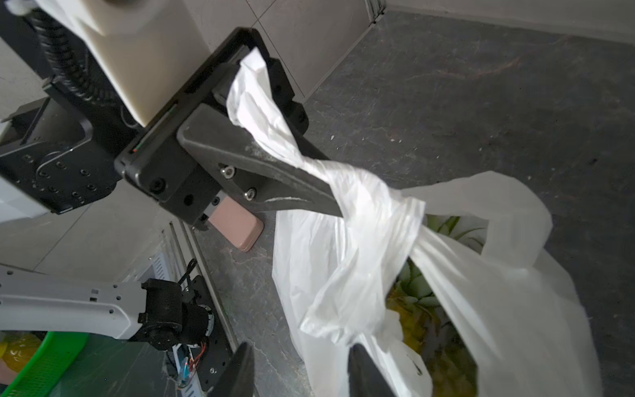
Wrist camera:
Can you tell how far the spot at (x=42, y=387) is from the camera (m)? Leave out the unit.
0.591
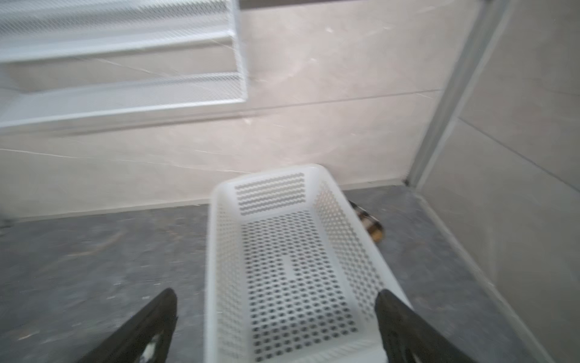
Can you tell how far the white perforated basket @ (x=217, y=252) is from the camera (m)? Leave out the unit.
0.343
